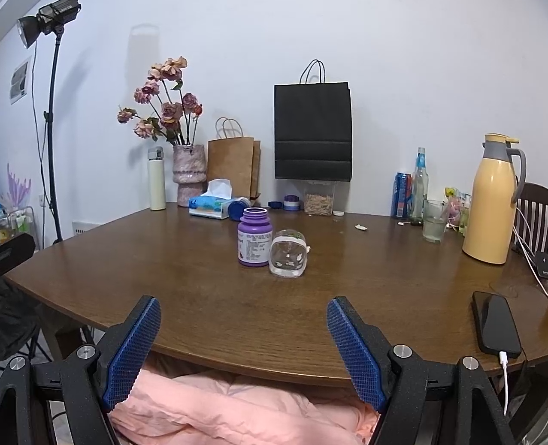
Q: Is the camera closer to pixel x=210, y=416 than to the round brown wooden counter at x=305, y=321?
A: yes
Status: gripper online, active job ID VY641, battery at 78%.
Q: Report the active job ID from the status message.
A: The active job ID is VY641.
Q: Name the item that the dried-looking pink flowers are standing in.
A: A pinkish marbled vase
Q: i need the depth for the purple plastic pill bottle at x=254, y=238
A: 0.459 meters
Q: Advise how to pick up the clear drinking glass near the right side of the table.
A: Grip it gently and keep it upright
Q: What's the depth to pixel x=243, y=295?
A: 0.376 meters
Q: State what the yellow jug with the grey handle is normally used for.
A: Keeping drinks hot or cold and pouring them
